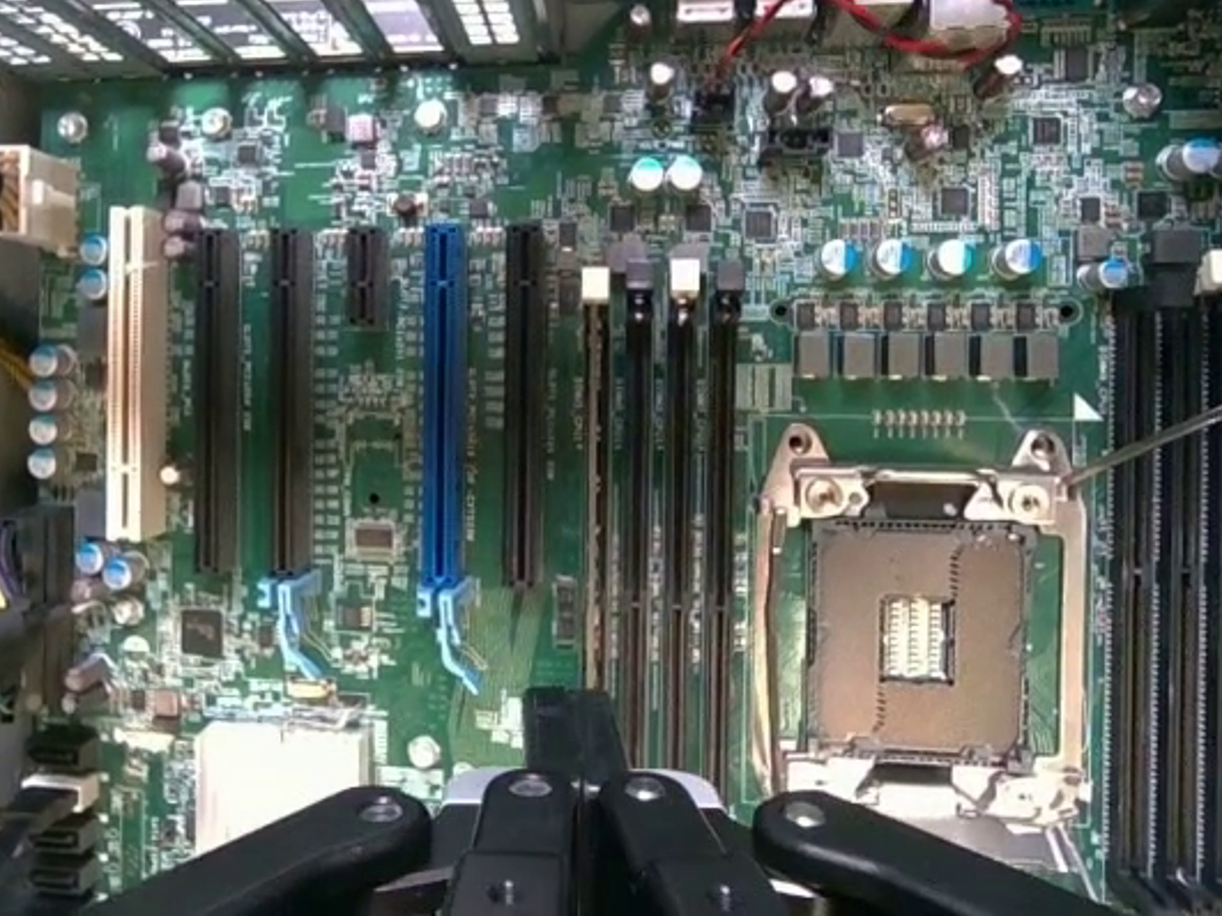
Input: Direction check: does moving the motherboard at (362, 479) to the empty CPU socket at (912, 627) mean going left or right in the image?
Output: right
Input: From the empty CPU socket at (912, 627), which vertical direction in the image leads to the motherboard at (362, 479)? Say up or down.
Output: up
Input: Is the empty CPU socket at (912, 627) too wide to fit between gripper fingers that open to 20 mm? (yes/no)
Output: yes
